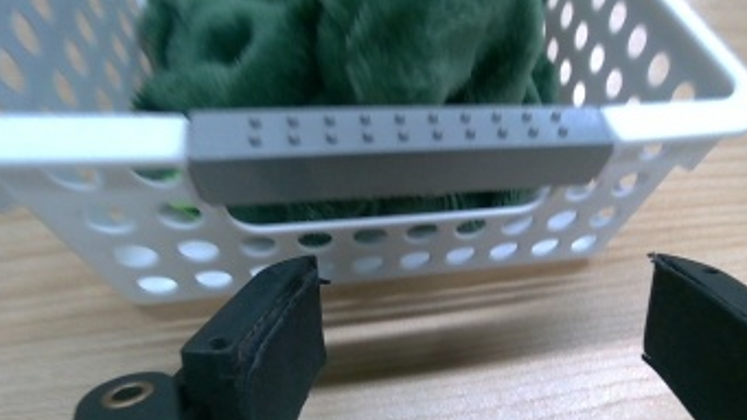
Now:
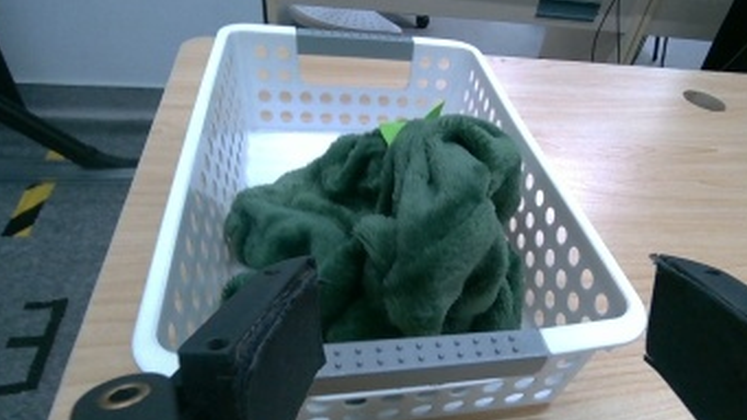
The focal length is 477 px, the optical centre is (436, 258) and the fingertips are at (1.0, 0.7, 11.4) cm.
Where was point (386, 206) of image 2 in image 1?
out of view
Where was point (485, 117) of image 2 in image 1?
out of view
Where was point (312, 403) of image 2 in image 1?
[251, 244]
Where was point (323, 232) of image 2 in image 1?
[268, 15]
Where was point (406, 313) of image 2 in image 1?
[381, 82]
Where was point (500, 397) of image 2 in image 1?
[526, 243]
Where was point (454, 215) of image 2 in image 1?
out of view
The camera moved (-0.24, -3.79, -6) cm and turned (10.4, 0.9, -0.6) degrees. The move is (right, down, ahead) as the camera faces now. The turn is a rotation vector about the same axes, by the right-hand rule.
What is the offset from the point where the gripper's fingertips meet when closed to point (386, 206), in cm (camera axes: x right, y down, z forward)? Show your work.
Match in image 1: out of view, so can't triangulate
Estimated depth ≈ 20.8 cm
Right of the camera = (x - centre x) × depth / focal length = (386 - 436) × 20.8 / 477 = -2.2 cm
Down from the camera = (y - centre y) × depth / focal length = (206 - 258) × 20.8 / 477 = -2.3 cm
From the fingertips = (right, down, depth) - fingertips = (-2.2, -2.3, 20.8) - (1.0, 0.7, 11.4) = (-3.2, -3.0, 9.4) cm
Between the fingers? no
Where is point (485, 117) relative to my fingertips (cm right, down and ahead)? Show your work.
Match in image 1: out of view, so can't triangulate
Estimated depth ≈ 31.3 cm
Right of the camera = (x - centre x) × depth / focal length = (485 - 436) × 31.3 / 477 = 3.2 cm
Down from the camera = (y - centre y) × depth / focal length = (117 - 258) × 31.3 / 477 = -9.3 cm
From the fingertips = (right, down, depth) - fingertips = (3.2, -9.3, 31.3) - (1.0, 0.7, 11.4) = (2.2, -10.0, 19.9) cm
Between the fingers? no
